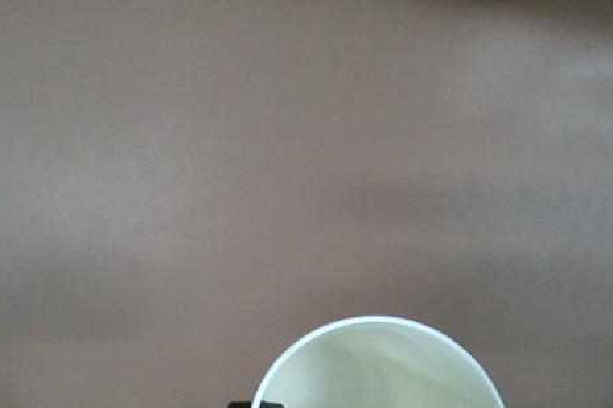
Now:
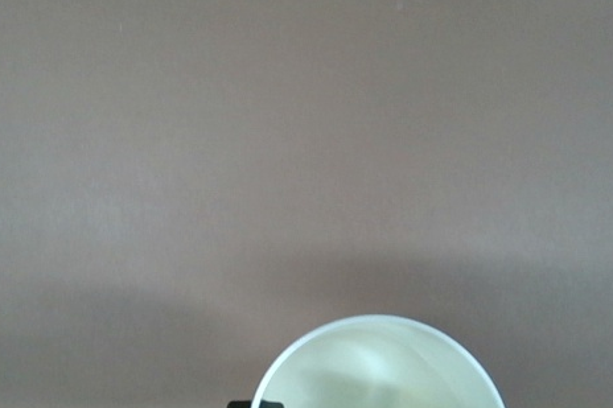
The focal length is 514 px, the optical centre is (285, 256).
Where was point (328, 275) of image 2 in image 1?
[285, 324]
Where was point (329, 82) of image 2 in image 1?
[281, 181]
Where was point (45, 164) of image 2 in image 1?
[75, 251]
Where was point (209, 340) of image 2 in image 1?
[200, 372]
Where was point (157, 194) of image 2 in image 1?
[157, 270]
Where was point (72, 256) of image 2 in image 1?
[99, 317]
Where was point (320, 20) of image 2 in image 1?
[272, 133]
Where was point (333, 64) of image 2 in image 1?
[284, 166]
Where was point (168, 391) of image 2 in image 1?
out of view
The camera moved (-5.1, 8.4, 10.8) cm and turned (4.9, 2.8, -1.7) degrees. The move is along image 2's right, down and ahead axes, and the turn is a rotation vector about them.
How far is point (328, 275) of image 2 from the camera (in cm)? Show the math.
In image 1: (285, 324)
Lens distortion: small
With the camera's turn undone = (285, 324) rotated by (-4.9, -2.8, 1.7) degrees = (257, 369)
Parallax in y = 369 − 275 = 94 px
Pixels from centre = 369 − 256 = 113 px
Depth = (focal length × move down − pixels from centre × move ahead) / parallax = (514 × 8.4 − 113 × 10.8) / 94 = (4317.6 − 1220.4) / 94 = 3097.2 / 94 = 32.9 cm
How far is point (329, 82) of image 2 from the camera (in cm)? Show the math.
In image 1: (281, 181)
Lens distortion: small
With the camera's turn undone = (281, 181) rotated by (-4.9, -2.8, 1.7) degrees = (258, 225)
Parallax in y = 225 − 82 = 143 px
Pixels from centre = 225 − 256 = -31 px
Depth = (focal length × move down − pixels from centre × move ahead) / parallax = (514 × 8.4 − (-31) × 10.8) / 143 = (4317.6 − (-334.8)) / 143 = 4652.4 / 143 = 32.5 cm
